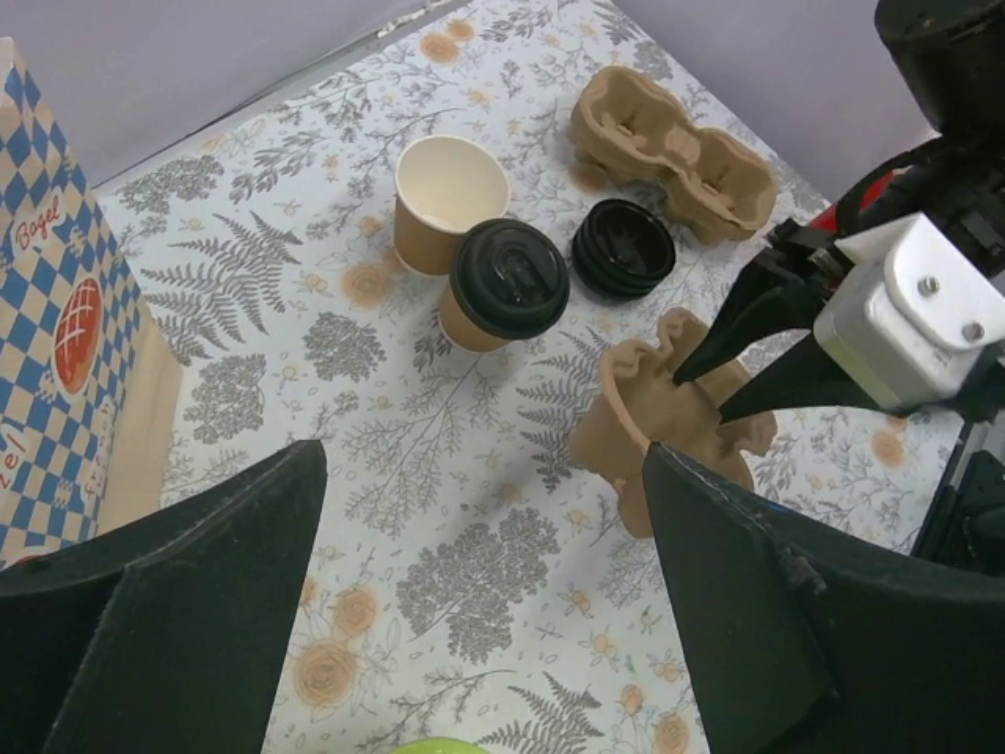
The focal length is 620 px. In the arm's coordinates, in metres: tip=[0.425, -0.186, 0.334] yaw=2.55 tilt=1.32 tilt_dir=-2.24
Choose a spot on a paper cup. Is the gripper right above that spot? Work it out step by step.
Paper cup: at (451, 184)
Spot straight below the gripper: (355, 589)
Gap right in the picture ≈ 0.034 m
Gap up in the picture ≈ 0.284 m
Picture right, in the arm's axes = (cos(yaw), sin(yaw)) = (cos(2.55), sin(2.55)) = (-0.830, 0.558)
Picture up, in the arm's axes = (-sin(yaw), cos(yaw)) = (-0.558, -0.830)
Move = gap right × picture right + gap up × picture up = 0.034 × (-0.830, 0.558) + 0.284 × (-0.558, -0.830) = (-0.187, -0.217) m
Goal = tip + move = (0.425, -0.186) + (-0.187, -0.217) = (0.238, -0.403) m
Distance to move = √((-0.187)² + (-0.217)²) = 0.286 m
Lined up (within 0.02 m)? 0.286 ≥ 0.02, so no
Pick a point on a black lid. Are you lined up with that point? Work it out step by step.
Black lid: at (507, 275)
Spot straight below the gripper: (355, 589)
Gap right in the picture ≈ 0.071 m
Gap up in the picture ≈ 0.195 m
Picture right, in the arm's axes = (cos(yaw), sin(yaw)) = (cos(2.55), sin(2.55)) = (-0.830, 0.558)
Picture up, in the arm's axes = (-sin(yaw), cos(yaw)) = (-0.558, -0.830)
Move = gap right × picture right + gap up × picture up = 0.071 × (-0.830, 0.558) + 0.195 × (-0.558, -0.830) = (-0.168, -0.122) m
Goal = tip + move = (0.425, -0.186) + (-0.168, -0.122) = (0.257, -0.308) m
Distance to move = √((-0.168)² + (-0.122)²) = 0.208 m
Lined up (within 0.02 m)? 0.208 ≥ 0.02, so no
